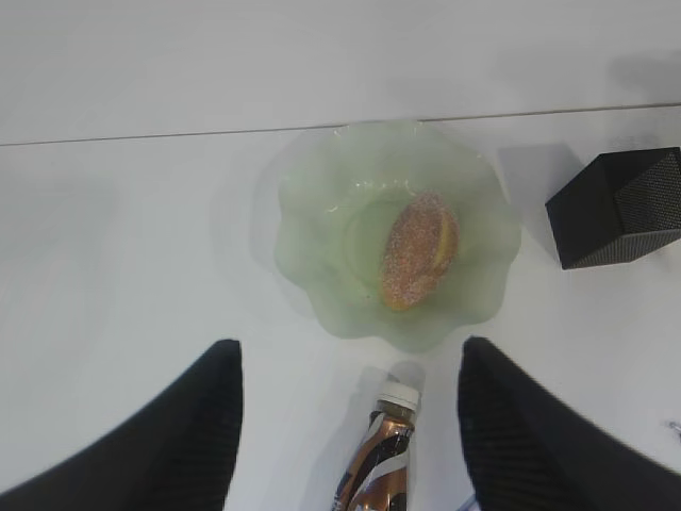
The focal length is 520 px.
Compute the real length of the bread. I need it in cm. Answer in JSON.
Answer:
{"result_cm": 10.5}
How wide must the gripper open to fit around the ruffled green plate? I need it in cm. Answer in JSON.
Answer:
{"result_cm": 21.1}
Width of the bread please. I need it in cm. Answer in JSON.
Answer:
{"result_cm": 5.7}
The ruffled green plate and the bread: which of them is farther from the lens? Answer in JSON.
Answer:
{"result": "ruffled green plate"}
